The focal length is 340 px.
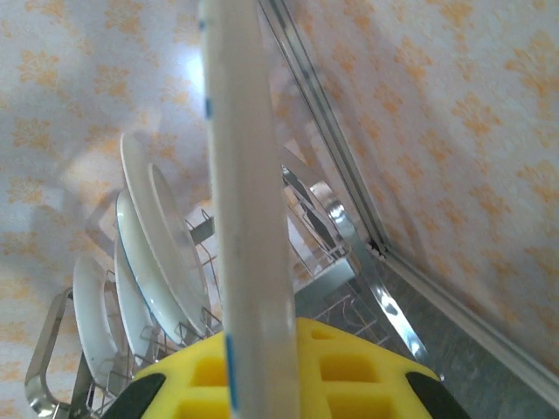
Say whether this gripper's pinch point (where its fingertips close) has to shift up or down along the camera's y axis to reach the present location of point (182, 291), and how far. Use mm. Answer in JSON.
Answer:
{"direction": "down", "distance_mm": 45}

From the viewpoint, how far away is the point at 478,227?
0.476 m

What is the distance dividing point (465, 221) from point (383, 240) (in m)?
0.358

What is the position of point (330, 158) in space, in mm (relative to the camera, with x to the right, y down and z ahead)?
(101, -102, 725)

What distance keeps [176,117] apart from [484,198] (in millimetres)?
480

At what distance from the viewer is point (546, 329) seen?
1.596 ft

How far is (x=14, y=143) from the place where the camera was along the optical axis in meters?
0.505

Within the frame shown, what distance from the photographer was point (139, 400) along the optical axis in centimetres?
5.6

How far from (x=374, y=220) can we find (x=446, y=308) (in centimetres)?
24.6

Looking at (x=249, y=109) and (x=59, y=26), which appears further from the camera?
(x=59, y=26)

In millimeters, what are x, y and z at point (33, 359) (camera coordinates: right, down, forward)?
(-289, 177, 392)

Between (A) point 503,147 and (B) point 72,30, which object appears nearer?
(A) point 503,147

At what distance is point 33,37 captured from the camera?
0.464m

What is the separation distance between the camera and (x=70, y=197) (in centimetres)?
56.4

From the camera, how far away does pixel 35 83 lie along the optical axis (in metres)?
0.485

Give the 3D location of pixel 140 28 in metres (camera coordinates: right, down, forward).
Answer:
(-0.214, -0.267, 0.506)

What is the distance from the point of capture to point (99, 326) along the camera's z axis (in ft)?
1.214

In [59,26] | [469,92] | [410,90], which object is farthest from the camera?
[59,26]

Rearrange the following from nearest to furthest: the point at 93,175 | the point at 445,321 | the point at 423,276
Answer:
the point at 93,175 < the point at 445,321 < the point at 423,276

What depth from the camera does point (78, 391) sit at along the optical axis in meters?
0.398

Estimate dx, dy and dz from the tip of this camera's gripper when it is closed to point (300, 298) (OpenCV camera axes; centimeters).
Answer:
(1.7, 6.0, 25.8)

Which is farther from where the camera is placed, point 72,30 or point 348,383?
point 72,30

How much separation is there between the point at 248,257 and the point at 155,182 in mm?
330

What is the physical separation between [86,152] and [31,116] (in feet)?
0.280

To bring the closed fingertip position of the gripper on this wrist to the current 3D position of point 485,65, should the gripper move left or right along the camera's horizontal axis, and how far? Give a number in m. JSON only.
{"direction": "right", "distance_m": 0.180}

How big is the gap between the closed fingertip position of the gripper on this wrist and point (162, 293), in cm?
27.6

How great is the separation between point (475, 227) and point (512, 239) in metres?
0.058
